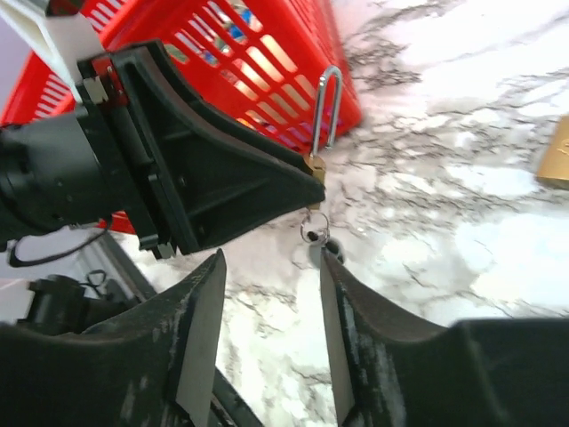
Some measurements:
Query: The spot at pixel 376,100 farther than the spot at pixel 297,192 by (millimeters)? Roughly is fine.
Result: about 186 millimeters
Query: The spot at pixel 279,244 farther than the spot at pixel 79,207 by (millimeters)? Roughly is fine.
Result: about 229 millimeters
Query: The spot at pixel 213,169 farther than the spot at pixel 345,285 by (millimeters)? Roughly is fine.
Result: about 74 millimeters
Query: what is distance of the spot at pixel 356,404 to the camera
(Unit: millimeters) Roughly is fine.
Result: about 81 millimeters
Query: What's the spatial distance between the spot at pixel 279,244 and the spot at pixel 345,285 (millimeters)? Roughly is fine.
Result: about 298 millimeters
